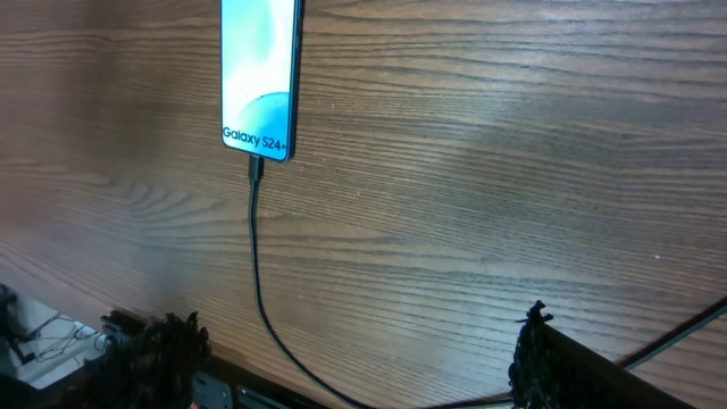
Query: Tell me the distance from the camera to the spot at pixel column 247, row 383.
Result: Close to 413 mm.
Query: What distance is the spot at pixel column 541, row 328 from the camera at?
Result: Depth: 85 mm.
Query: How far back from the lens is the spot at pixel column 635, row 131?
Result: Somewhere near 203 mm.
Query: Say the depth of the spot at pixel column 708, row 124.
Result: The camera is 189 mm from the spot at pixel column 708, row 124.
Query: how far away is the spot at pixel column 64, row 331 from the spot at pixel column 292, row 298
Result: My estimate is 2987 mm.
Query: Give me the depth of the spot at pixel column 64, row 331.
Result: That's 2482 mm.
